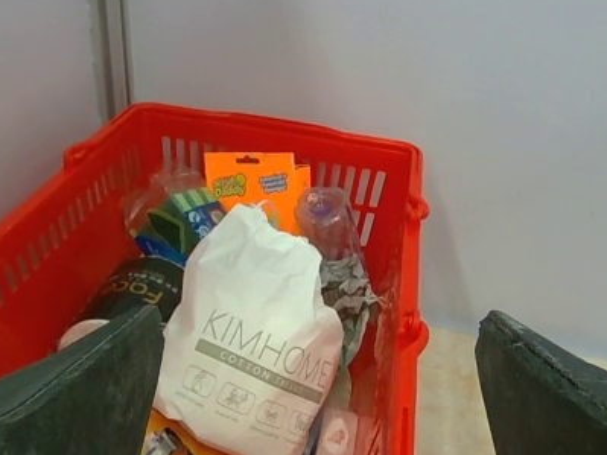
Check: pixel [591, 274] nearer than 140 centimeters to camera? Answer yes or no. Answer: yes
Find how much deeper pixel [134, 184] is than pixel [2, 239] in this image. Use cm. Use a full sentence. Answer: Along the optical axis, pixel [134, 184] is offset behind pixel [2, 239] by 20.5 centimeters.
What depth does the camera see pixel [472, 431] at (cm)? Use a full sentence. Answer: Pixel [472, 431] has a depth from the camera of 61.0 centimeters.
Estimate the distance from the camera to pixel [505, 192]. Use cm. Use a full sentence. Answer: The estimated depth of pixel [505, 192] from the camera is 65.8 centimeters.
What's the camera's distance to pixel [69, 314] (cm)? Use a full sentence. Answer: The camera is separated from pixel [69, 314] by 54.4 centimeters.
Any idea how far pixel [472, 431] is from pixel [69, 314] (cm)? Use a full sentence. Answer: Pixel [472, 431] and pixel [69, 314] are 41.9 centimeters apart.
Please tell me the depth of pixel [88, 15] as seen from the camera. Use cm. Use a full sentence. Answer: Seen from the camera, pixel [88, 15] lies at a depth of 61.6 centimeters.
